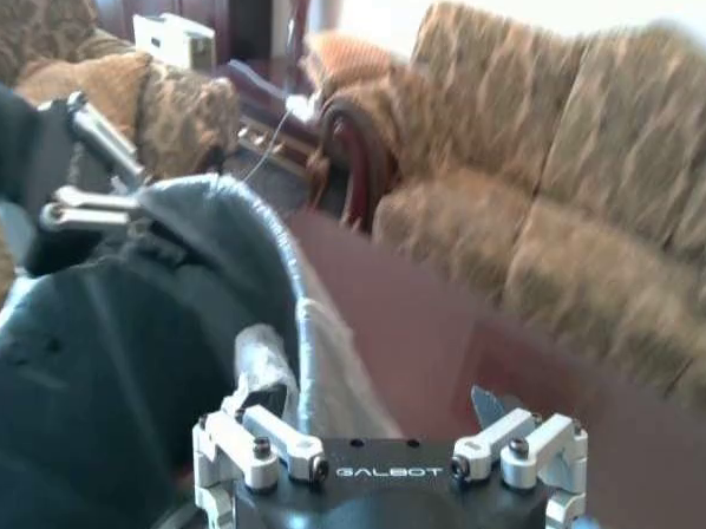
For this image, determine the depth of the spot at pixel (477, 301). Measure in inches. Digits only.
41.9
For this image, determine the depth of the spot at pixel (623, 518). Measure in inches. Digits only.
26.4
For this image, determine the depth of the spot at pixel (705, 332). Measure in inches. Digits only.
48.2
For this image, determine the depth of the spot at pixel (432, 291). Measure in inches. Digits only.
41.9
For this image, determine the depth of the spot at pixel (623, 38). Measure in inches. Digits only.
64.4
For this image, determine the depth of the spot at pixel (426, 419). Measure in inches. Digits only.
29.4
